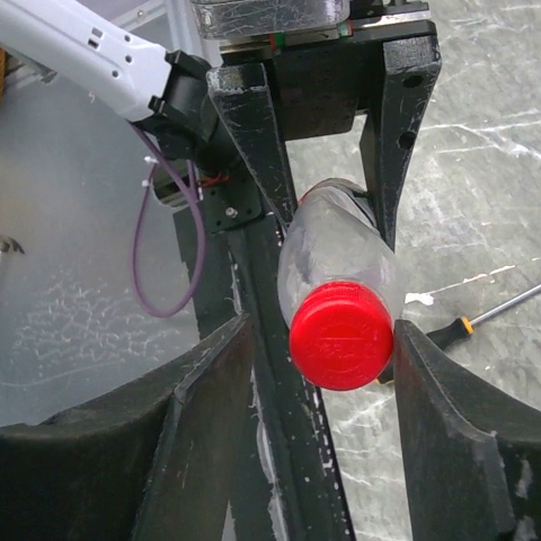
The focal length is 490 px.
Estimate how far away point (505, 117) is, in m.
0.504
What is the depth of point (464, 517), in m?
0.066
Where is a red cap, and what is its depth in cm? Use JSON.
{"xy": [342, 335], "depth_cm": 14.5}
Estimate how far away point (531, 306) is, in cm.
45.4
